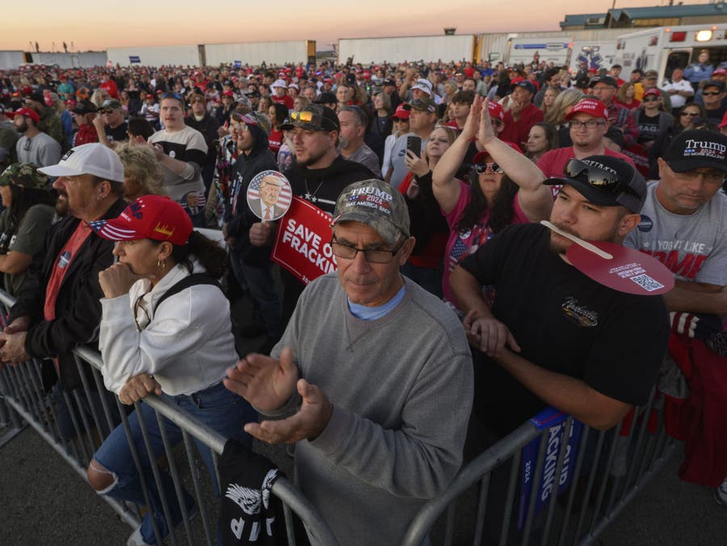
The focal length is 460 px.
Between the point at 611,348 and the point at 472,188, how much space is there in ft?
6.03

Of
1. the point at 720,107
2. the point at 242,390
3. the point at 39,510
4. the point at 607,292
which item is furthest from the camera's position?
the point at 720,107

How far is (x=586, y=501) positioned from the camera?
2571 millimetres

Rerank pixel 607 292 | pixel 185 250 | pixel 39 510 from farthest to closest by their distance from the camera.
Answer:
pixel 39 510 → pixel 185 250 → pixel 607 292

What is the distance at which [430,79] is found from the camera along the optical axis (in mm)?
19079

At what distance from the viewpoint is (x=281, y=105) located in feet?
25.0

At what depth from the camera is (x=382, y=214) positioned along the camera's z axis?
1.64 metres

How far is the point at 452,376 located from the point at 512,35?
143 ft

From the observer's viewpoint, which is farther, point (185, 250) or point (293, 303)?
point (293, 303)

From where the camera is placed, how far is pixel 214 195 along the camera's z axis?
22.2ft

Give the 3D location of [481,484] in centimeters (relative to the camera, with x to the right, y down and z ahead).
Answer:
(46, 82, 180)

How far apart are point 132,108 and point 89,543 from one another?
59.1ft

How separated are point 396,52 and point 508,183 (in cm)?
4816

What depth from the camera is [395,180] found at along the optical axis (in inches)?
220

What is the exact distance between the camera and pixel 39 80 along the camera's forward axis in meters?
27.2

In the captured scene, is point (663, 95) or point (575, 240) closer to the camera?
point (575, 240)

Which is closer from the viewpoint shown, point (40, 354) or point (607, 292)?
point (607, 292)

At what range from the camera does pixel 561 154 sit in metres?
3.86

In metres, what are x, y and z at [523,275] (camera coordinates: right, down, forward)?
(0.78, 0.01, 2.25)

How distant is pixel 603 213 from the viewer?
2030mm

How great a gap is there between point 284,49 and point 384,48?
43.3 ft

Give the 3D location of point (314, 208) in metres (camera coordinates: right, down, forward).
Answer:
(-0.39, -0.51, 3.69)

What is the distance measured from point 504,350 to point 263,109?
9.10 m
